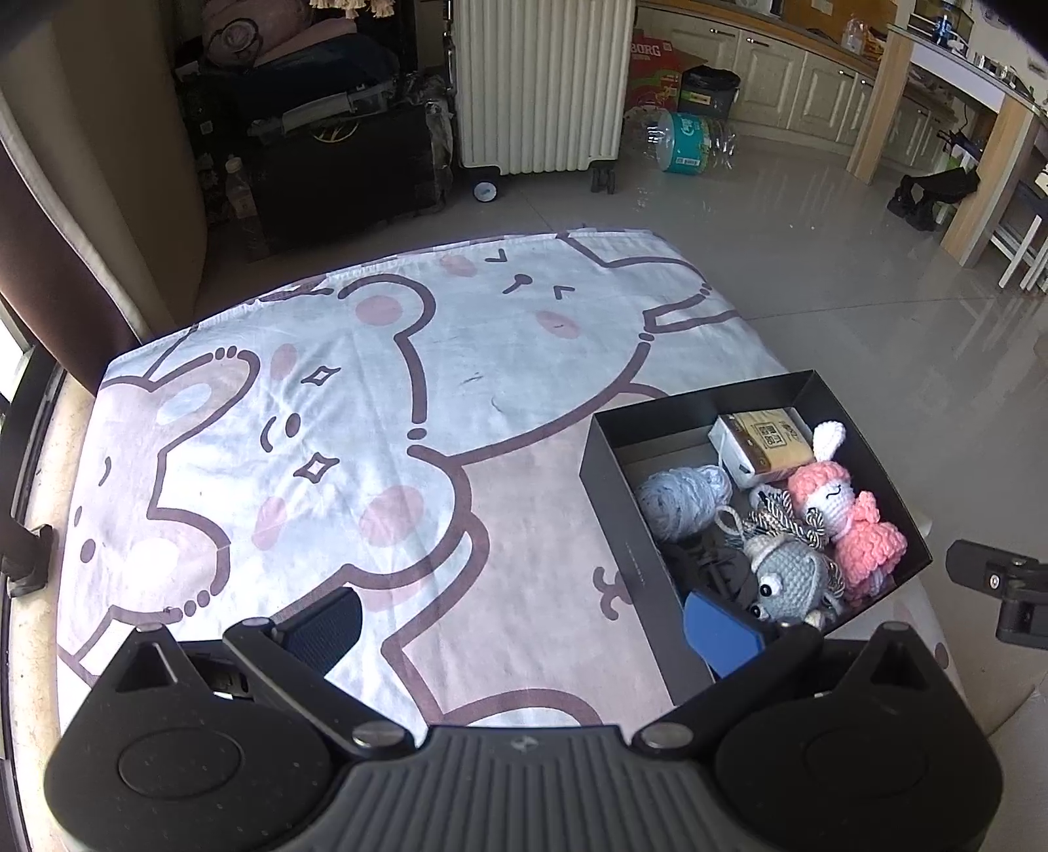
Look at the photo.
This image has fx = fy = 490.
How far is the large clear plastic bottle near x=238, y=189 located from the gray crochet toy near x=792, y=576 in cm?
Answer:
The distance from the large clear plastic bottle near x=238, y=189 to the gray crochet toy near x=792, y=576 is 97.9 centimetres.
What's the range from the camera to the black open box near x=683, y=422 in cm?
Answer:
The black open box near x=683, y=422 sits 33.1 centimetres from the camera.
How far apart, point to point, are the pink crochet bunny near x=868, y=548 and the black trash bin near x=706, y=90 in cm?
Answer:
In the real scene, the pink crochet bunny near x=868, y=548 and the black trash bin near x=706, y=90 are separated by 138.7 centimetres, point to point.
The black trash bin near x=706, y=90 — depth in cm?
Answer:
The distance between the lens and the black trash bin near x=706, y=90 is 98.3 centimetres.
